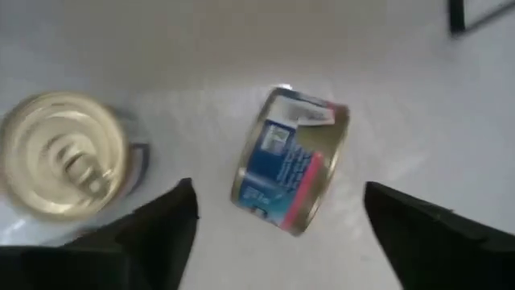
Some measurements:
Exercise: find the lateral displacement from the fingertips to the gold-lidded can at pixel <64, 153>. Give it in mm. Tell me briefly.

Roughly 137 mm left.

What's the remaining forward stroke to the gold-lidded can at pixel <64, 153>? Give it in mm. Tell me briefly.

58 mm ahead.

